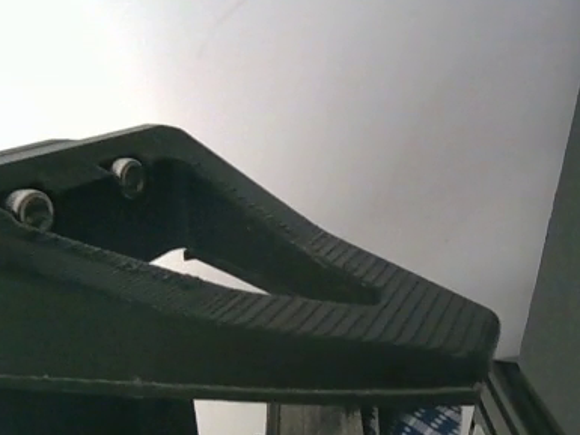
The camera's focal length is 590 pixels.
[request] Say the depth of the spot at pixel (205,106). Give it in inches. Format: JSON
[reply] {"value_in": 22.3}
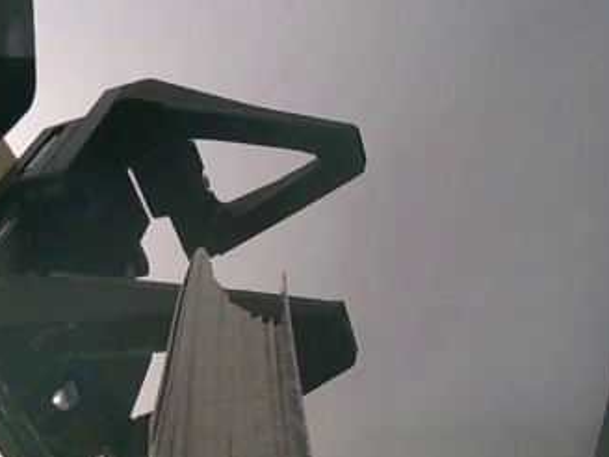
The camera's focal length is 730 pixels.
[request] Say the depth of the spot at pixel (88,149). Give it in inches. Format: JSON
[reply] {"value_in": 8.5}
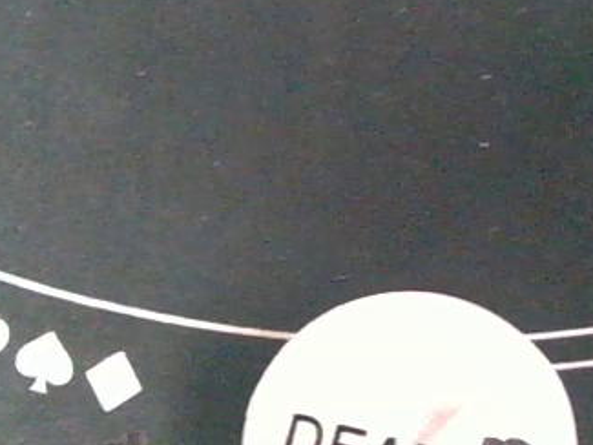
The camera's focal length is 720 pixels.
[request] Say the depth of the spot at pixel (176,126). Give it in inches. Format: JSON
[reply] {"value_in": 3.9}
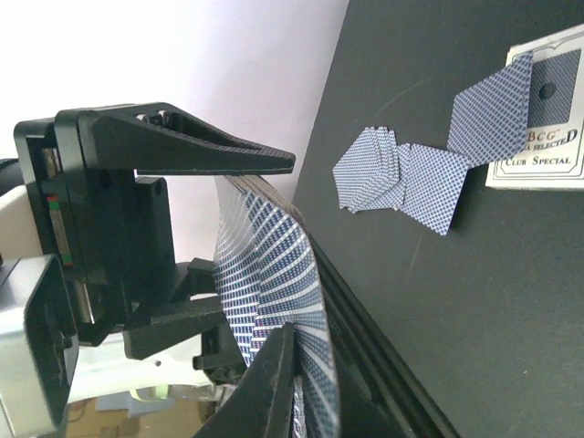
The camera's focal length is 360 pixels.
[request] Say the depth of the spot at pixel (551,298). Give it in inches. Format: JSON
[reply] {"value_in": 8.2}
